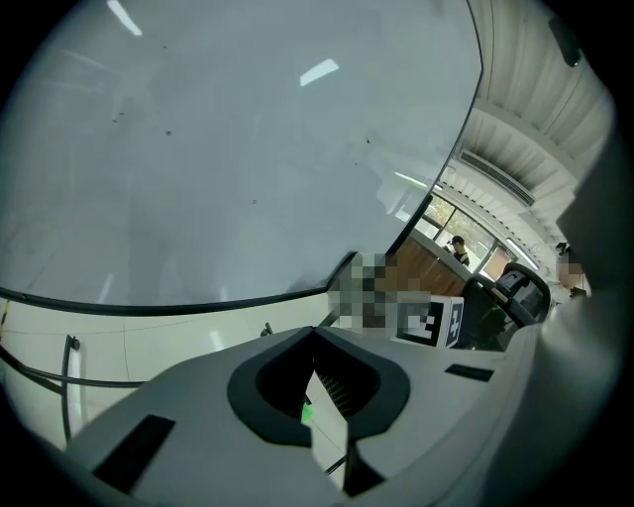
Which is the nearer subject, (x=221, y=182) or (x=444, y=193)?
(x=221, y=182)

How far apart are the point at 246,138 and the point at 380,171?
0.584ft

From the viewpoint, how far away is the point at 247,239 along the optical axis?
0.145 meters

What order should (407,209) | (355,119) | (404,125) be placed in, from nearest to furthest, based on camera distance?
(355,119), (404,125), (407,209)

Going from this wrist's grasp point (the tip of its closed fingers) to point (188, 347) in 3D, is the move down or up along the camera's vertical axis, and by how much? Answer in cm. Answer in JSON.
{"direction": "down", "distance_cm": 56.9}

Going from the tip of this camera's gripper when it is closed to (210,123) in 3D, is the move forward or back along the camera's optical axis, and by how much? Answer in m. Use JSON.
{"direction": "back", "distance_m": 0.040}

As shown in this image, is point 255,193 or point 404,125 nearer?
point 255,193

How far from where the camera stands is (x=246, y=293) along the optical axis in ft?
0.632

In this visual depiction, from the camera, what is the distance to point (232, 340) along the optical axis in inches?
33.84

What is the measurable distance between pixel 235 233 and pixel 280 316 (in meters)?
1.233

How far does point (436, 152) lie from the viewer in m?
0.239

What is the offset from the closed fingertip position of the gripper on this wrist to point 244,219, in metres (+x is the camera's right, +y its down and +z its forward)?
(-0.072, -0.080, 0.020)

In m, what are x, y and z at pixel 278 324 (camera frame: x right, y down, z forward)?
(-0.281, 0.622, 1.132)

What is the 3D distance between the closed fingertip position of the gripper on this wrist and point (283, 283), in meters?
0.129

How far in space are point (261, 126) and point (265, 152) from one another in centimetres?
2.0

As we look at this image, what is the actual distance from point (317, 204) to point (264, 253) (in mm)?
82

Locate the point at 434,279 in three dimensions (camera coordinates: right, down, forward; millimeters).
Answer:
(1017, 266, 1049)

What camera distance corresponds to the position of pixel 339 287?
28.3 centimetres

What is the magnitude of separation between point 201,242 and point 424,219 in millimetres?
5626

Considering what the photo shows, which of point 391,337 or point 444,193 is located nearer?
point 391,337

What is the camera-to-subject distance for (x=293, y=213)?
0.157 meters

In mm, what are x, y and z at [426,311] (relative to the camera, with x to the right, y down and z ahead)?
(131, 74, 143)

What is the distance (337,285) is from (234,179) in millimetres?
248

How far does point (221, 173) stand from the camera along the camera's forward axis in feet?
0.314

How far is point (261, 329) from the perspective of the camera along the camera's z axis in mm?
1027

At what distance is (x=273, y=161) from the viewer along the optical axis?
112 mm

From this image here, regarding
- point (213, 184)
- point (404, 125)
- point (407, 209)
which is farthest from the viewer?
point (407, 209)
